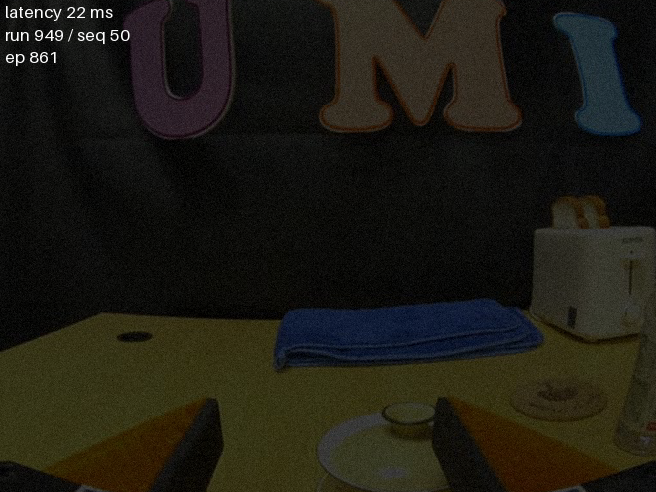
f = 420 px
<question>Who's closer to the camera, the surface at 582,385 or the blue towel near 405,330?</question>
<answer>the surface at 582,385</answer>
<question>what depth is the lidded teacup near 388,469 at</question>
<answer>0.162 m</answer>
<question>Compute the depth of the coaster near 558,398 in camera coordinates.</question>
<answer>0.308 m</answer>
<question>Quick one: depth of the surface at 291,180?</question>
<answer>0.634 m</answer>
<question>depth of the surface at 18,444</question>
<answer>0.208 m</answer>
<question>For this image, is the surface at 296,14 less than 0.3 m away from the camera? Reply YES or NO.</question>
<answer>NO</answer>
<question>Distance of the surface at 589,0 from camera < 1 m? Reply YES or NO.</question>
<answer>YES</answer>
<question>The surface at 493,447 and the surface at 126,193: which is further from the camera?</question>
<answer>the surface at 126,193</answer>
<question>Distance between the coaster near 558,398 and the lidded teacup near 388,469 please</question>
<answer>0.234 m</answer>
